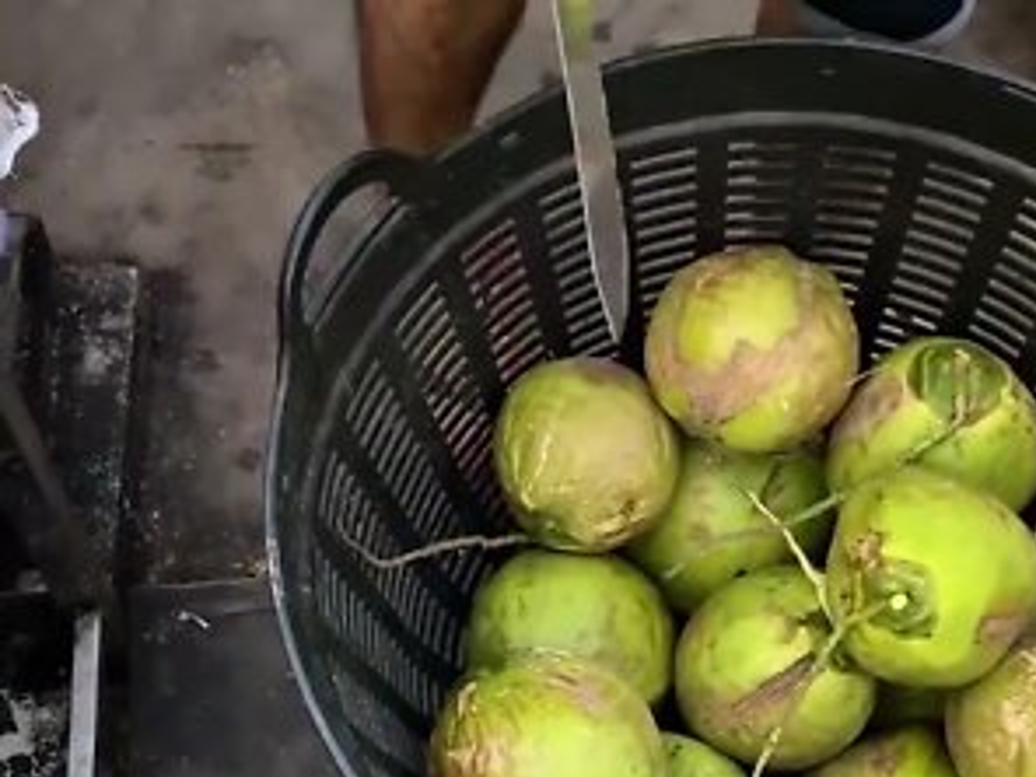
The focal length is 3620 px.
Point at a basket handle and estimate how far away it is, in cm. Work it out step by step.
Position in the image: (323, 215)
Edge pixels: (281, 344), (379, 152)
Size in the image = √((379 − 281)² + (344 − 152)²) = 216 px
Physical size ≈ 12.9 cm
Distance = focal length × physical size / size in the image = 3620 × 12.9 / 216 = 216.2 cm
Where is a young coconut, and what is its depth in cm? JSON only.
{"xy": [544, 771], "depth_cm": 212.2}
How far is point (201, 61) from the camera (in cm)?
287.5
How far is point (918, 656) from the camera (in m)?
2.189
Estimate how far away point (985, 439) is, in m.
2.307
